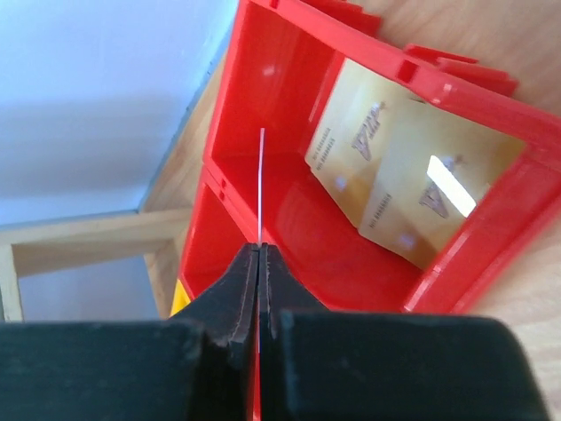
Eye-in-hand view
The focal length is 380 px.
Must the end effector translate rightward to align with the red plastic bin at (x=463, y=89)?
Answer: yes
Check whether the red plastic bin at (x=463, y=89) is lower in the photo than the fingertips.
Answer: no
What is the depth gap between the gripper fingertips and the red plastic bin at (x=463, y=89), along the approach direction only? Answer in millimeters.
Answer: 29
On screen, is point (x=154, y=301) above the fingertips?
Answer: no
